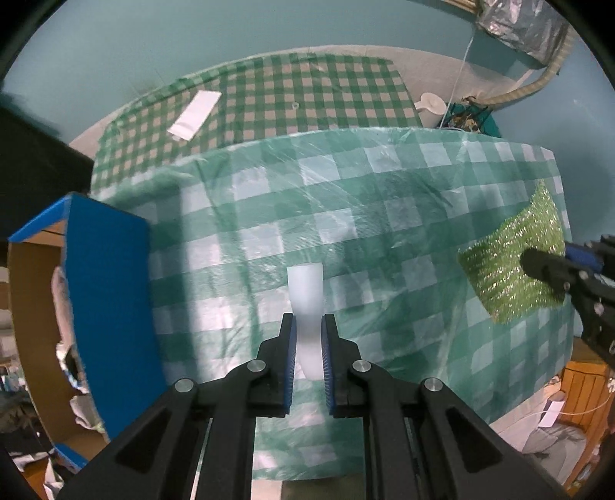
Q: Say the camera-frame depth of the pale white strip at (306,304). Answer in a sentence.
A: Measured from the camera, the pale white strip at (306,304) is 123 millimeters away.
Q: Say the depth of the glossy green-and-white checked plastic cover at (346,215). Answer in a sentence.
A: Measured from the camera, the glossy green-and-white checked plastic cover at (346,215) is 214 millimeters away.
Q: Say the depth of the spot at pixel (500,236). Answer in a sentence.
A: Measured from the camera, the spot at pixel (500,236) is 109 millimeters away.
